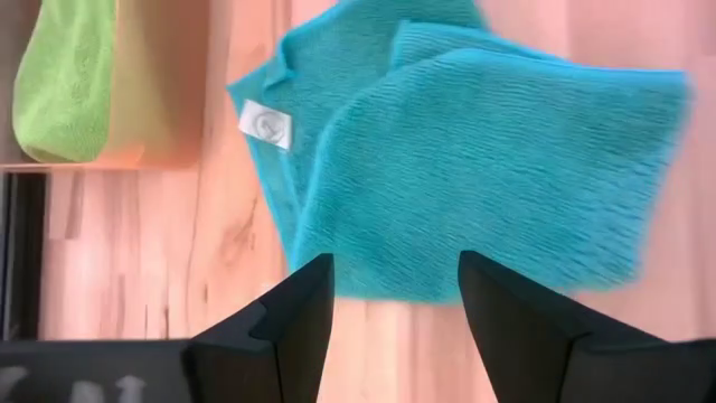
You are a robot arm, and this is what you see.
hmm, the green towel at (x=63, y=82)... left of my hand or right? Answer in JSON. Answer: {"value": "left"}
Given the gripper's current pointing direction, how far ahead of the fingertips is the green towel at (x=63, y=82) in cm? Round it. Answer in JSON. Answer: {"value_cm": 14}
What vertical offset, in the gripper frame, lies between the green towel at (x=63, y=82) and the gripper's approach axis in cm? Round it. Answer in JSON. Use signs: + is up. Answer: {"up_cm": 5}
